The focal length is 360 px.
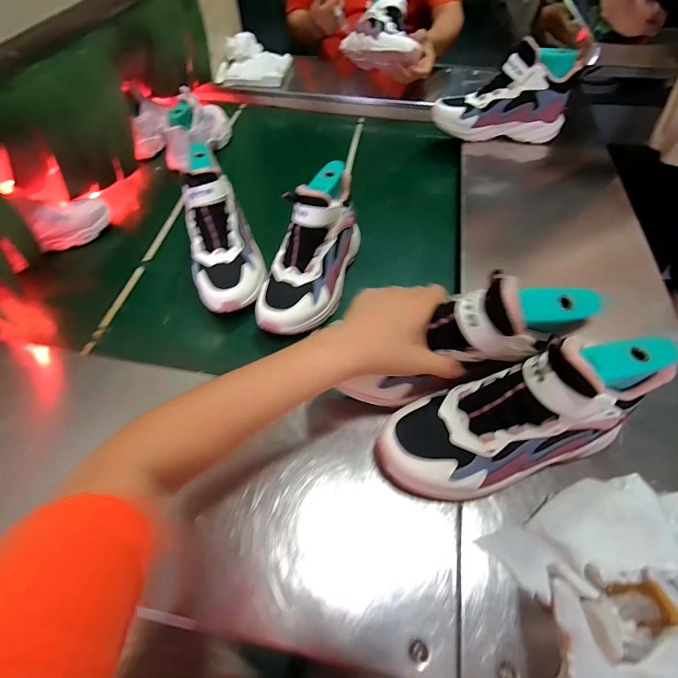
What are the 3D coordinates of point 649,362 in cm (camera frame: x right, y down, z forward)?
(25.4, 1.9, 29.2)

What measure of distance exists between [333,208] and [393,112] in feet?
1.80

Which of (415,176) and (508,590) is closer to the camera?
(508,590)

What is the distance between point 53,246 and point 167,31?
49.5 centimetres

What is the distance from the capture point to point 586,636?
0.819 ft

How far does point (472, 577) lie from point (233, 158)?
3.815 ft

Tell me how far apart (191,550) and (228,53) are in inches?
43.67

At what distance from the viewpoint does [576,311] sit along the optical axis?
31.3cm

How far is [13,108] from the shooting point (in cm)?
46.0

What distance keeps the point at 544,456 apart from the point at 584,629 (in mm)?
130

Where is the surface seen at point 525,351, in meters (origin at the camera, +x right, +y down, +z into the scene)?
(0.174, 0.012, 0.334)

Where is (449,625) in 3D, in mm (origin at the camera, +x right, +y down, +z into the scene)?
(97, 252, 314)

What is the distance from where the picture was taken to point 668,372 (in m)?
0.30

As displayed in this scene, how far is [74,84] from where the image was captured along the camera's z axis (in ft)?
1.74

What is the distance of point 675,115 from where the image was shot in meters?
0.65

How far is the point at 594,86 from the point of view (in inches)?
40.24

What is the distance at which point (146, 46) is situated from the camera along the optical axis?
0.68m

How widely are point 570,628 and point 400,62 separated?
1008mm

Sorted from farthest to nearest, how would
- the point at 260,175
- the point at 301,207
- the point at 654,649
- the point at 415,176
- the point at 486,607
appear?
the point at 260,175
the point at 415,176
the point at 301,207
the point at 486,607
the point at 654,649

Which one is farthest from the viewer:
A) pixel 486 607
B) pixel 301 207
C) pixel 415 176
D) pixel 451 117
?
pixel 415 176

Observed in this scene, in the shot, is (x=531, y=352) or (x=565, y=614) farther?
(x=531, y=352)

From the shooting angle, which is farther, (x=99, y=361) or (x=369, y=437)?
(x=99, y=361)

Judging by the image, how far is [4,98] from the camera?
1.462 feet
